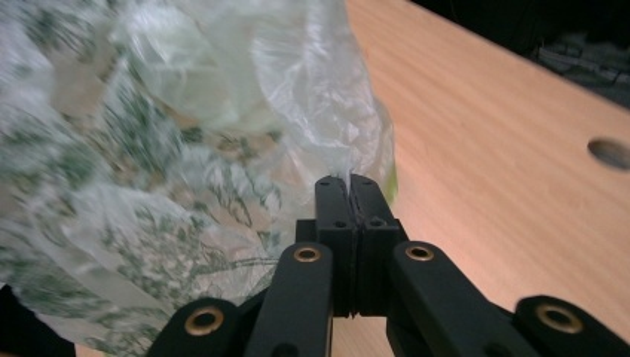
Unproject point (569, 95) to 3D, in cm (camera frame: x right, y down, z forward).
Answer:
(32.5, -10.5, 40.8)

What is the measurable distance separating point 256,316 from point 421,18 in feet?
1.962

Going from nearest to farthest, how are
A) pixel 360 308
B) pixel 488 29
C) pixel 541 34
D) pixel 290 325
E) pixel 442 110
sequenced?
pixel 290 325 < pixel 360 308 < pixel 442 110 < pixel 488 29 < pixel 541 34

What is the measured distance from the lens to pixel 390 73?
0.443m

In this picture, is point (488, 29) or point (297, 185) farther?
point (488, 29)

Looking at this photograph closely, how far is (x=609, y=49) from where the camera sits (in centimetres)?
168.4

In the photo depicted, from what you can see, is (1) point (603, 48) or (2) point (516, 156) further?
(1) point (603, 48)

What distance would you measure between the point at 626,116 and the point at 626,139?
0.145ft

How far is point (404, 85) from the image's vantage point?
0.426m

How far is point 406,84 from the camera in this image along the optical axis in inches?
16.82

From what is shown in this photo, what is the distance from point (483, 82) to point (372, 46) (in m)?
0.167

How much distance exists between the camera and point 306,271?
64 mm

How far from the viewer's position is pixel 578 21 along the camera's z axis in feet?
5.656

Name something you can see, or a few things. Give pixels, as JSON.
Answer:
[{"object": "film", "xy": [149, 149]}]

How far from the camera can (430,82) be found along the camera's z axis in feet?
1.405

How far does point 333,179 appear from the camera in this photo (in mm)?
120

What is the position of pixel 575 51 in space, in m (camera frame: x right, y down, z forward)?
(1.366, -0.664, 1.677)

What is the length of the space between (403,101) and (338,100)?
28.3cm
